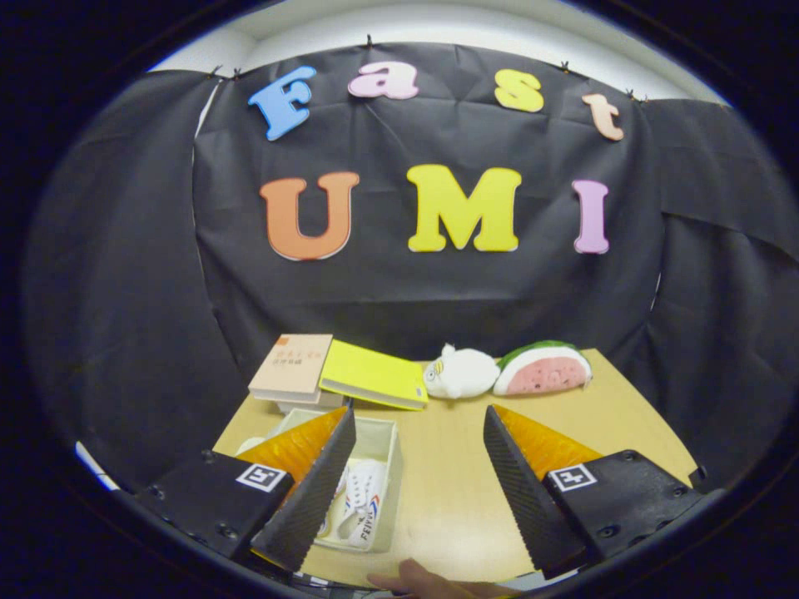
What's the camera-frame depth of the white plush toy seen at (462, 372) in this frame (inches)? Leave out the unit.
24.1

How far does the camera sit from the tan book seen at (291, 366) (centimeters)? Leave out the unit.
54.9

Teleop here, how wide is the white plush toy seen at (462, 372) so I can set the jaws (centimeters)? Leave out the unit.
17.5

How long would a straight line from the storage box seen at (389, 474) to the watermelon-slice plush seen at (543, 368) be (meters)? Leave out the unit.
0.476

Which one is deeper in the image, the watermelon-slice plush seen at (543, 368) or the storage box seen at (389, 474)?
watermelon-slice plush

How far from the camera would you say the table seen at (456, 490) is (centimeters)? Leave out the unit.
36.6

